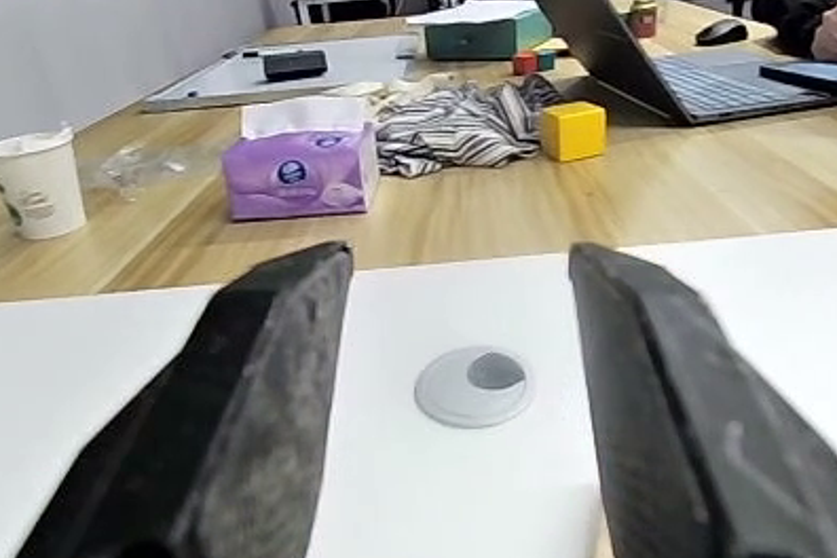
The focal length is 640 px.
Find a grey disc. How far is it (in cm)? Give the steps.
Pixel: (474, 387)
Edges: (415, 387), (531, 387)
Size in pixels = 531 - 415 = 116 px
Physical size: about 5.5 cm
Depth = focal length * physical size / size in pixels = 640 * 5.5 / 116 = 30.3 cm
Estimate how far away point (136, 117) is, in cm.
89.7
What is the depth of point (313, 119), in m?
0.590
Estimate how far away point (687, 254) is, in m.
0.388
